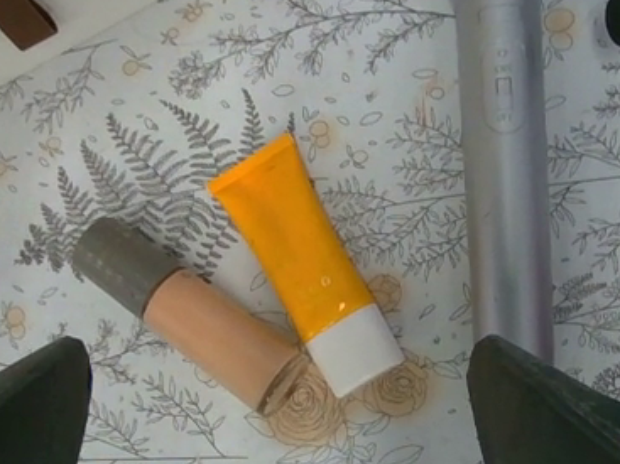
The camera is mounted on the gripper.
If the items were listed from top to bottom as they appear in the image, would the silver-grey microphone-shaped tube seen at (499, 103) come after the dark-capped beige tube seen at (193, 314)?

No.

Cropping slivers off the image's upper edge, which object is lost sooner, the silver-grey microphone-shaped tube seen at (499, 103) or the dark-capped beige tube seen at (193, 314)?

The silver-grey microphone-shaped tube.

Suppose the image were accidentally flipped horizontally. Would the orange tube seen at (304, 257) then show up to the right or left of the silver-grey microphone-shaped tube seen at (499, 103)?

Right.

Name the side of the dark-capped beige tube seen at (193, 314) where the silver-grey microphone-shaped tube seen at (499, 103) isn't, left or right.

Left.

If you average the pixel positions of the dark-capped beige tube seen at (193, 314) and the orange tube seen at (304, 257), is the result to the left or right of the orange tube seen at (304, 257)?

Left.

